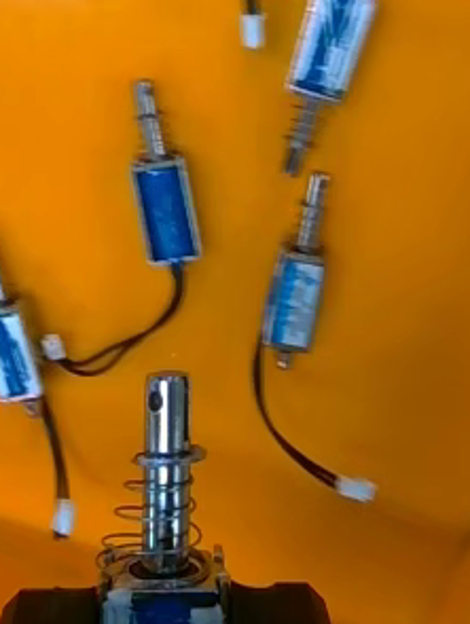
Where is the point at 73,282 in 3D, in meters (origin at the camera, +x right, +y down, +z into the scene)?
(-0.050, -0.009, 0.253)

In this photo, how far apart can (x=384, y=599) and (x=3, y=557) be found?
0.132 meters

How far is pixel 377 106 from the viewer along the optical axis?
0.232 m

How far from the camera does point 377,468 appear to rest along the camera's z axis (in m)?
0.283

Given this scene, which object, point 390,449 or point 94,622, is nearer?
point 94,622

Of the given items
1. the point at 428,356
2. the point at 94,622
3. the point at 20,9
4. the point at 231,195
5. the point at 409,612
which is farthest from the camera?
the point at 409,612

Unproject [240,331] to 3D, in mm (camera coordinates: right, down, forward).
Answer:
(1, 5, 261)

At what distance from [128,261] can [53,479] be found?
8.3 cm

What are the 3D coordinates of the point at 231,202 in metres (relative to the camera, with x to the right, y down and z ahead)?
(-0.001, -0.033, 0.243)

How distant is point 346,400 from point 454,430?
0.036 meters

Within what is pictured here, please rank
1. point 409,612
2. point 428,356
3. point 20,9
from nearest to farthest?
point 20,9, point 428,356, point 409,612

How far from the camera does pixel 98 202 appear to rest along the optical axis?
0.793ft

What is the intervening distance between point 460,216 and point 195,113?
0.083m

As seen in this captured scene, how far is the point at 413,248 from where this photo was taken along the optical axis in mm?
250

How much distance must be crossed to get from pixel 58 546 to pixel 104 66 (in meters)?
0.165

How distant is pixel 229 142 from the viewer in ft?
0.772

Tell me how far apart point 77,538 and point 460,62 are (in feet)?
0.649

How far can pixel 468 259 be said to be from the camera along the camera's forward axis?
252 millimetres

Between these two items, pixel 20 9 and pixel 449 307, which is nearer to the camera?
pixel 20 9

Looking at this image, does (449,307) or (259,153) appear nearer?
(259,153)

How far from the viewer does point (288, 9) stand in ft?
0.722

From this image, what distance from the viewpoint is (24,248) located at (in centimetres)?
24.8

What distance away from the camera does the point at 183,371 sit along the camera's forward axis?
26.5cm
